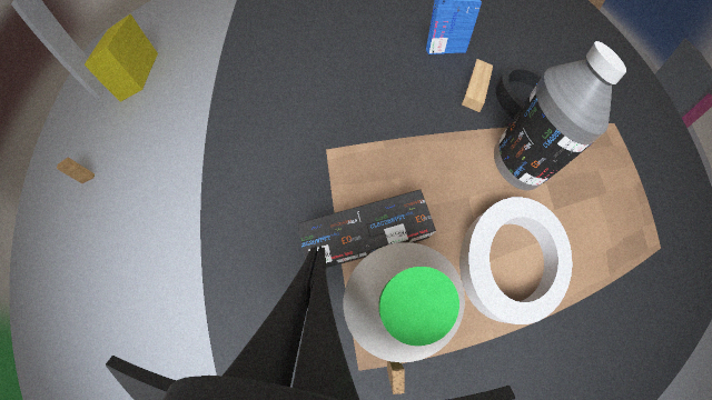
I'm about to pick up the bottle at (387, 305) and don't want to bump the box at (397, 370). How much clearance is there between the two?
1.4 cm

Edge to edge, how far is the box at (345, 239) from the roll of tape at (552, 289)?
3.2 cm

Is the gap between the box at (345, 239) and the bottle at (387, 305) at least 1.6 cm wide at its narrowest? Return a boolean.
false

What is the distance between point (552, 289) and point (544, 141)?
12.8 cm

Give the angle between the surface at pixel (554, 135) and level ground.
90 degrees

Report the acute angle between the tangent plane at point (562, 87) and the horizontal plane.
56 degrees

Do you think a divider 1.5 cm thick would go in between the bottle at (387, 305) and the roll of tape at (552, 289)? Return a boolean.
true

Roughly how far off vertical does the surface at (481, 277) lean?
90 degrees

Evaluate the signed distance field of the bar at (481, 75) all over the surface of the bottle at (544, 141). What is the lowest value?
4.0 cm

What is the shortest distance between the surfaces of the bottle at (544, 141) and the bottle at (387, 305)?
13.4 cm

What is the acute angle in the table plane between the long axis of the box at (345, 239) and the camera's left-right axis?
15 degrees

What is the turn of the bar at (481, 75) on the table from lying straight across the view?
64 degrees

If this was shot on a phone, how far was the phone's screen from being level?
20 degrees

